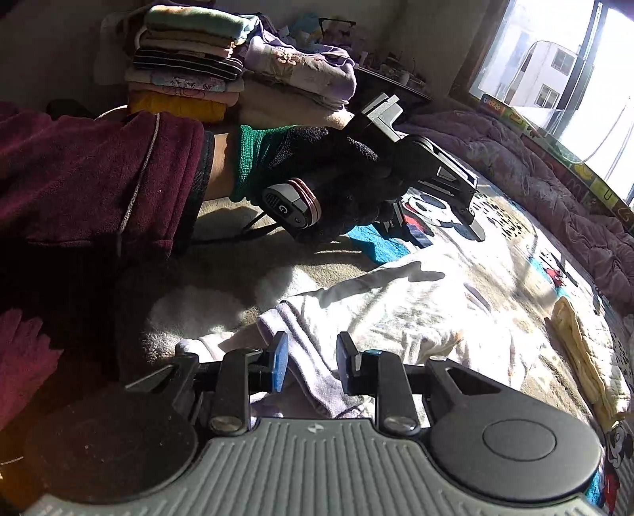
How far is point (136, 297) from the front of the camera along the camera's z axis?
0.685 feet

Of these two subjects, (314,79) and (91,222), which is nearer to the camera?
(91,222)

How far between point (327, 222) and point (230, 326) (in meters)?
0.12

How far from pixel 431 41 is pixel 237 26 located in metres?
1.97

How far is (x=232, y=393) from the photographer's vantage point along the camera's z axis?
69 mm

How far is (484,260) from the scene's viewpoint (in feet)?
1.55

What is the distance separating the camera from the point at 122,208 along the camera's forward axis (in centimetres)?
16.5

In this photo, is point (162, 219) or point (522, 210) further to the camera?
point (522, 210)

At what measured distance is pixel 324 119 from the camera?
0.55m

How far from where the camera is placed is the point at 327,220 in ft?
0.82

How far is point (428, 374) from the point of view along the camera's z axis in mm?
80

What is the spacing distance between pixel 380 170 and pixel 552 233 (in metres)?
1.28

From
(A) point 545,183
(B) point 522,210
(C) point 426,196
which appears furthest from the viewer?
(A) point 545,183

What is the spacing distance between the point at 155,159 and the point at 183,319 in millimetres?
121

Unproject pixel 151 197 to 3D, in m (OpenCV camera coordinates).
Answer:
(-0.108, -0.048, 0.174)

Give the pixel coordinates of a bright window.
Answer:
[557, 64]

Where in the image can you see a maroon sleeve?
[91,179]

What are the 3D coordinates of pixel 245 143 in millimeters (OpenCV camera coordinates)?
(-54, -101, 220)

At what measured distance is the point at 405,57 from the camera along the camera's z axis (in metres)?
1.74
